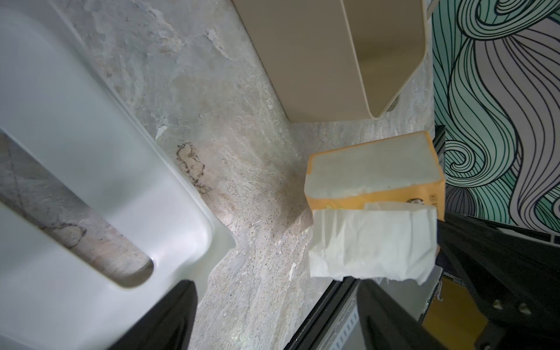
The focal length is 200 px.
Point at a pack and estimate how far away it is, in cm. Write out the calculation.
Position in the image: (372, 169)
Edge pixels: (310, 207), (444, 207)
Apparent size = 444 - 310 = 134 px
Real size ≈ 10.0 cm
Depth = focal length * real size / apparent size = 200 * 10.0 / 134 = 14.9 cm
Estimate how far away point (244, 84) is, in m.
0.175
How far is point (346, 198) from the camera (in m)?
0.153
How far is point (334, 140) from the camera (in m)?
0.260
